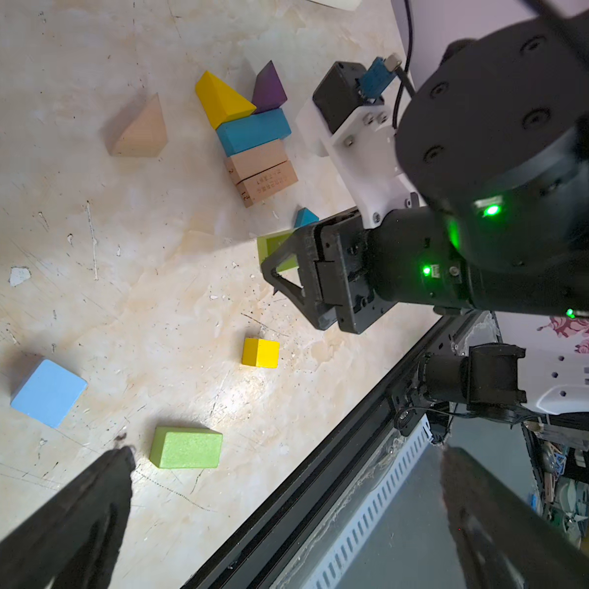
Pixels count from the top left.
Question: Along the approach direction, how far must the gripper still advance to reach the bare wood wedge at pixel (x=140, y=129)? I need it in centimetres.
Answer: 22.2 centimetres

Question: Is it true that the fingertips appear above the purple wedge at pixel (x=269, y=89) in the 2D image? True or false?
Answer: false

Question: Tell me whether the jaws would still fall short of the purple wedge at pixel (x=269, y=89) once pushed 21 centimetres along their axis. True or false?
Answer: true

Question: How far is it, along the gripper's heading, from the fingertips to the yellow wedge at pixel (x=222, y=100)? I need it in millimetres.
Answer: 290 millimetres

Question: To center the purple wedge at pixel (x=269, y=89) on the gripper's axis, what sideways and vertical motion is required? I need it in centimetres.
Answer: 1.1 centimetres left; 10.1 centimetres up

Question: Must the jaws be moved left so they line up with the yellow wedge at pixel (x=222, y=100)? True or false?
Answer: true

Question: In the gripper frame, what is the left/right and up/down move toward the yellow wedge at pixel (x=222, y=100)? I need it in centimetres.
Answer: 5.4 centimetres left; 9.1 centimetres up

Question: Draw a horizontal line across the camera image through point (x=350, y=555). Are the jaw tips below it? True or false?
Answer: false

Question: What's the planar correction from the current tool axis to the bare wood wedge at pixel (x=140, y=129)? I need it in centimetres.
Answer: 11.0 centimetres left; 7.1 centimetres up

